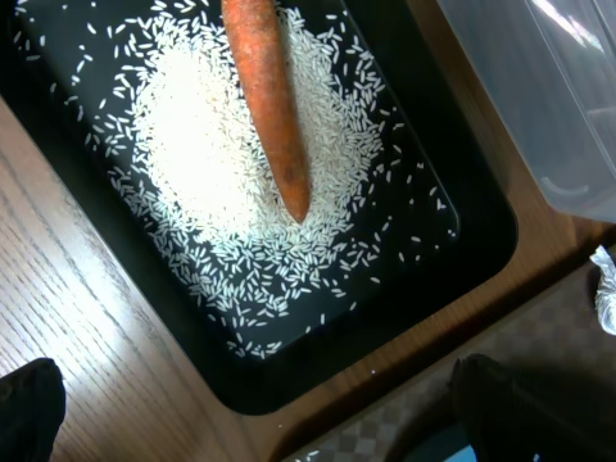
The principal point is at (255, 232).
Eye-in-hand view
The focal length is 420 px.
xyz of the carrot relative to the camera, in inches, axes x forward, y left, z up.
(8.0, 0.1, 4.1)
